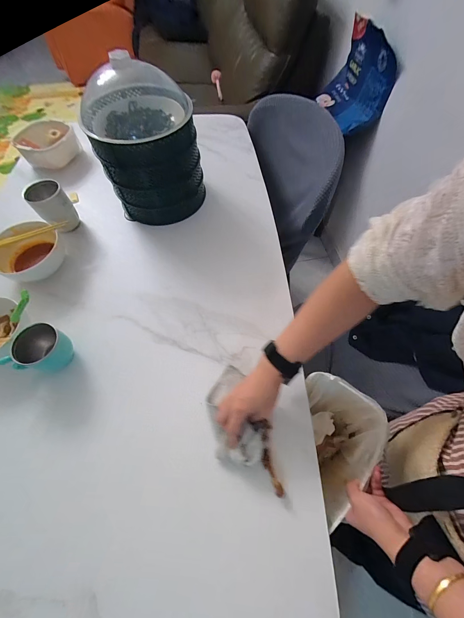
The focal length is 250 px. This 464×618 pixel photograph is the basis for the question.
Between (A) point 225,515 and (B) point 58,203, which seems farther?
(B) point 58,203

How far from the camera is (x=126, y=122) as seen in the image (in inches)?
21.94

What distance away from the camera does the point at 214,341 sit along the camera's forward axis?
1.710ft

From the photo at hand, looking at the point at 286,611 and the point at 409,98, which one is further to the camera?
the point at 409,98

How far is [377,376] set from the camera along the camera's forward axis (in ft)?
2.404

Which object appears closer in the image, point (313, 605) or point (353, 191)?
point (313, 605)

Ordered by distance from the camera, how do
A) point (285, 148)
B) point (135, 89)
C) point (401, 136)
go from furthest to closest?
1. point (401, 136)
2. point (285, 148)
3. point (135, 89)

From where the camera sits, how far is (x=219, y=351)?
51.1 centimetres

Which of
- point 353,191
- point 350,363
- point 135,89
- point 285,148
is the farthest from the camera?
point 353,191

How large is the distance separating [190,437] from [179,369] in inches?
5.26

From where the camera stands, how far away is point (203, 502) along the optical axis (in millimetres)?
436

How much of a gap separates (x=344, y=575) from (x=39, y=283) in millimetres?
1316

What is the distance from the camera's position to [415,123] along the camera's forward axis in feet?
3.525

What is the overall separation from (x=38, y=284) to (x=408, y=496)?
76.0 centimetres

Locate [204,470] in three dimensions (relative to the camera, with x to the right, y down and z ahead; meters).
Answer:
(-0.050, 0.296, 0.462)

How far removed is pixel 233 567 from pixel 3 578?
326 mm

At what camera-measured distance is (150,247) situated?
630 mm

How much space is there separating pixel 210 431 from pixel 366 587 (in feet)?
3.108

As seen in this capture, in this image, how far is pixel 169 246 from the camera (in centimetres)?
63.5

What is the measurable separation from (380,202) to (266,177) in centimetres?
75.6

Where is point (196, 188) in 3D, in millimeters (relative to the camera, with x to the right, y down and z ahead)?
(-86, -299, 633)

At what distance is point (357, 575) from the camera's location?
0.859 metres

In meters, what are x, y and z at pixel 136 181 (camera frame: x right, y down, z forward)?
(-0.206, -0.275, 0.555)
